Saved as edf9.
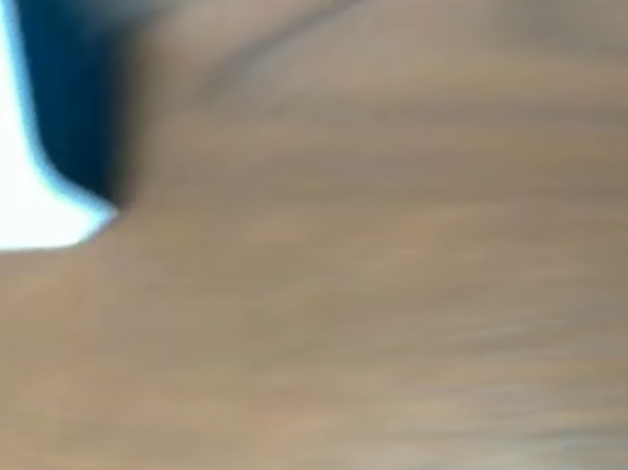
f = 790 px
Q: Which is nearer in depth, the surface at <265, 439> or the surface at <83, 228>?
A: Of the surface at <265, 439> and the surface at <83, 228>, the lower depth value goes to the surface at <265, 439>.
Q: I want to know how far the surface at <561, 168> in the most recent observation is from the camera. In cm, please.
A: The surface at <561, 168> in the most recent observation is at a depth of 26.9 centimetres.
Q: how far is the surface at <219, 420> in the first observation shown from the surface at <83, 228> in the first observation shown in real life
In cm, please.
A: The distance from the surface at <83, 228> in the first observation shown to the surface at <219, 420> in the first observation shown is 10.7 centimetres.
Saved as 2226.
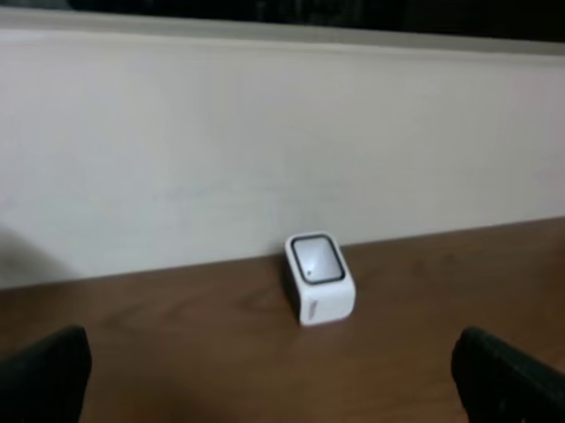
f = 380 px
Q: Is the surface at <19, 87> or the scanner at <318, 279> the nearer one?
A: Of the surface at <19, 87> and the scanner at <318, 279>, nearest the camera position is the surface at <19, 87>.
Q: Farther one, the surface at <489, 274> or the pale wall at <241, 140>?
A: In terms of distance to the camera, between the surface at <489, 274> and the pale wall at <241, 140> the larger belongs to the surface at <489, 274>.
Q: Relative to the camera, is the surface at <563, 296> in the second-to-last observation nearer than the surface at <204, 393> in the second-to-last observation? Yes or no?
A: yes
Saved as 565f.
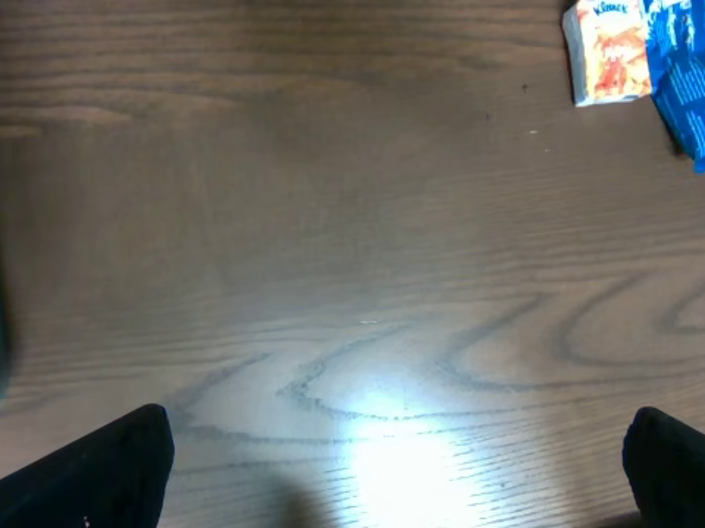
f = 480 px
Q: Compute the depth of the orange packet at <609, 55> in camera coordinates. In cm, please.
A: By my estimate, the orange packet at <609, 55> is 33.9 centimetres from the camera.
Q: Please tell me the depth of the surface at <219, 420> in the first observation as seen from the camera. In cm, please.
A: The z-distance from the camera to the surface at <219, 420> in the first observation is 32.0 centimetres.
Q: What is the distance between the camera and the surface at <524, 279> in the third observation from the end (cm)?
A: From where the picture was taken, the surface at <524, 279> in the third observation from the end is about 26.8 centimetres away.
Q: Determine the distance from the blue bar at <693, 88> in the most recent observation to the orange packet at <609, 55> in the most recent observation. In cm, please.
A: The blue bar at <693, 88> in the most recent observation and the orange packet at <609, 55> in the most recent observation are 7.8 centimetres apart.
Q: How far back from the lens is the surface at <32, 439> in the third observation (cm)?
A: The depth of the surface at <32, 439> in the third observation is 34.8 centimetres.
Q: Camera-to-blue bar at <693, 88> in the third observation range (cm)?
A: The distance between the lens and the blue bar at <693, 88> in the third observation is 34.8 centimetres.
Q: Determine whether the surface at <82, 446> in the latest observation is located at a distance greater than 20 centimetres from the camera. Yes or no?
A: no
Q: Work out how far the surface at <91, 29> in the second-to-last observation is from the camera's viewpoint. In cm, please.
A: The surface at <91, 29> in the second-to-last observation appears at a camera distance of 41.4 centimetres.
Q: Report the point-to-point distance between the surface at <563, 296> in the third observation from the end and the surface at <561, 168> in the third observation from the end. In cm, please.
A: The distance separating the surface at <563, 296> in the third observation from the end and the surface at <561, 168> in the third observation from the end is roughly 4.5 centimetres.
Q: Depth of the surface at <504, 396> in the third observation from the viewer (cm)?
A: By my estimate, the surface at <504, 396> in the third observation is 37.1 centimetres from the camera.
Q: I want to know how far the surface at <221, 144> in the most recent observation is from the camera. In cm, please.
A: By my estimate, the surface at <221, 144> in the most recent observation is 35.0 centimetres from the camera.
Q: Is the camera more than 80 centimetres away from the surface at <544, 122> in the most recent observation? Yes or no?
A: no
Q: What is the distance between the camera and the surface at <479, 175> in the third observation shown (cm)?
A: The surface at <479, 175> in the third observation shown has a depth from the camera of 36.3 centimetres.
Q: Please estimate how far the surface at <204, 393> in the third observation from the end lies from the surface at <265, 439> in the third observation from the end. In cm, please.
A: The distance from the surface at <204, 393> in the third observation from the end to the surface at <265, 439> in the third observation from the end is 3.4 centimetres.
